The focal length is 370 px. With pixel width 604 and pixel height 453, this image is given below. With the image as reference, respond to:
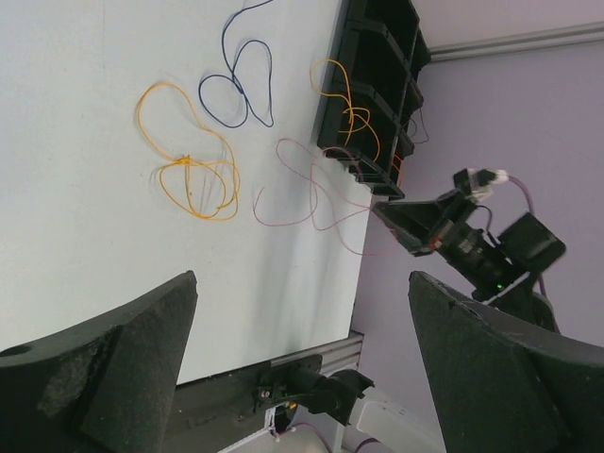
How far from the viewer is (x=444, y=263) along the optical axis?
0.859m

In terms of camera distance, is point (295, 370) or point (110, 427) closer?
point (110, 427)

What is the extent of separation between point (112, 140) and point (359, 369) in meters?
0.812

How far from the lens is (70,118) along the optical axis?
1.100ft

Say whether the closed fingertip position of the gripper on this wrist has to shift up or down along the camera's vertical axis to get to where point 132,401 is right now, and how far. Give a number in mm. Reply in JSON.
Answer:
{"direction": "down", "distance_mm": 26}

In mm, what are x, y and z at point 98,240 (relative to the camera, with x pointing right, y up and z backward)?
(-209, -11, -370)

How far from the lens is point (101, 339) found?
0.264ft

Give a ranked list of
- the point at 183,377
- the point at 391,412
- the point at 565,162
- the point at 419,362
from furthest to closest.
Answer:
the point at 419,362
the point at 565,162
the point at 391,412
the point at 183,377

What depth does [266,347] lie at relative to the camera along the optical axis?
0.627 meters

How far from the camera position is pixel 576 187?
742mm

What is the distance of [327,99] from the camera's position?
66.2cm

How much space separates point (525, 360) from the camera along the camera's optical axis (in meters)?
0.070

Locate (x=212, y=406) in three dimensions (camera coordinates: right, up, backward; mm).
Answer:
(-135, -258, -534)

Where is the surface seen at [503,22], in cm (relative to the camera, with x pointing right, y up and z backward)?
(42.0, 43.9, -77.4)

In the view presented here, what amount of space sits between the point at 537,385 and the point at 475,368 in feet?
0.082

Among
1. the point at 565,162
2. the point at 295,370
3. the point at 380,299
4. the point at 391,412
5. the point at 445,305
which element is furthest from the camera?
the point at 380,299

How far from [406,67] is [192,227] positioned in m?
0.565

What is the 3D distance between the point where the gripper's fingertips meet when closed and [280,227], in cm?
46.9

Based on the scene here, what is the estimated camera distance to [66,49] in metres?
0.326

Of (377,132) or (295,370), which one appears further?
(377,132)

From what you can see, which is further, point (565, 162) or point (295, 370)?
point (565, 162)

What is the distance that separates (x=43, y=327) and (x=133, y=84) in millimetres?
254

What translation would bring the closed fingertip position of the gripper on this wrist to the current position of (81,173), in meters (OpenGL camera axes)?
(-0.211, 0.071, -0.199)

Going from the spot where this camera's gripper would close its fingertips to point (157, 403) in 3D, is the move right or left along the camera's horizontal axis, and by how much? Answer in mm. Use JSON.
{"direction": "left", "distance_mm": 42}

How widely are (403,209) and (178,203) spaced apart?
0.951 ft

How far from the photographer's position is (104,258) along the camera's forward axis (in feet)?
1.241

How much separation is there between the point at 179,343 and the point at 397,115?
2.388 feet
